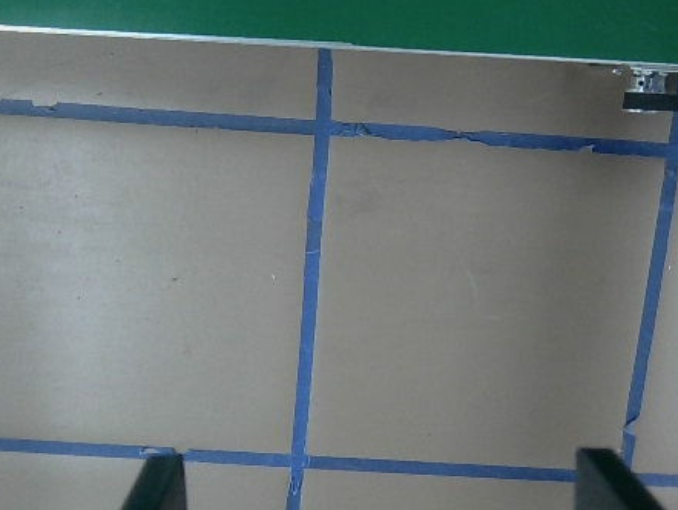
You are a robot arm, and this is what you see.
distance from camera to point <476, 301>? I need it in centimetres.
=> 51.0 cm
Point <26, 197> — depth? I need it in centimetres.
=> 48.0 cm
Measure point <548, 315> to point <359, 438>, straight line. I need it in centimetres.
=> 16.3 cm
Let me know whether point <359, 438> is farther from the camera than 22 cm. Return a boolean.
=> true
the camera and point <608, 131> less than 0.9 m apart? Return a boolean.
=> true
